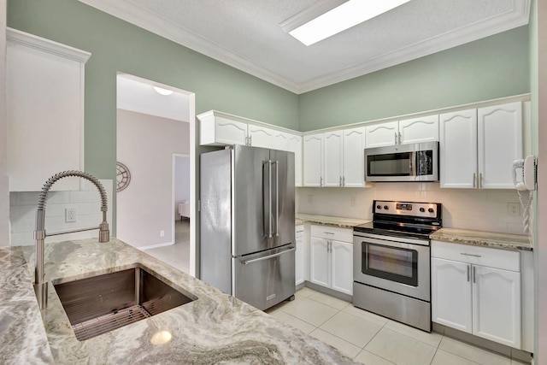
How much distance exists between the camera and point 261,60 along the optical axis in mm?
3381

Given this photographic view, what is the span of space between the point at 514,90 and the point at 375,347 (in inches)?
107

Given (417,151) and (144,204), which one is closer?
(417,151)

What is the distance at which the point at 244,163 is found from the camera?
2623 mm

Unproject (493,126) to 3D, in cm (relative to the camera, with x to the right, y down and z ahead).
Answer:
(199, -51, 241)

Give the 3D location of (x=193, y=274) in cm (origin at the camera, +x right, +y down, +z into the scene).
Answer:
(-87, 101, 290)

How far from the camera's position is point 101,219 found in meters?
2.25

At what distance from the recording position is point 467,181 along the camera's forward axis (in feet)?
8.35

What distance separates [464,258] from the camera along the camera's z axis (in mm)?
2336

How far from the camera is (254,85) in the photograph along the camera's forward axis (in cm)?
362

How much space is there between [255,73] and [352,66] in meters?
1.29

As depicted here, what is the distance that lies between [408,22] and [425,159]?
1.35 metres

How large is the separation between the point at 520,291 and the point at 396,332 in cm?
105

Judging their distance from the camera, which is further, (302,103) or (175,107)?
(175,107)

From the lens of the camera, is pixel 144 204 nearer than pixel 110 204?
No

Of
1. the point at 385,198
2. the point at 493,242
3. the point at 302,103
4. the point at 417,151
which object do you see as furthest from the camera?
the point at 302,103

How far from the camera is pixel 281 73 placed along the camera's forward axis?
375 centimetres

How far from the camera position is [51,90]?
1.75 meters

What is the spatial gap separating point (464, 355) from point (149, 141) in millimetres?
5826

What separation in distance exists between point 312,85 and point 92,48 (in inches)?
112

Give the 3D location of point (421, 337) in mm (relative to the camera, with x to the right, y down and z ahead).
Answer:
(1355, 1414, 2436)

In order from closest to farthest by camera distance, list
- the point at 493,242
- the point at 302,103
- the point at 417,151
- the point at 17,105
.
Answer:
the point at 17,105, the point at 493,242, the point at 417,151, the point at 302,103

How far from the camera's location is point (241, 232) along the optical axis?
2596 mm
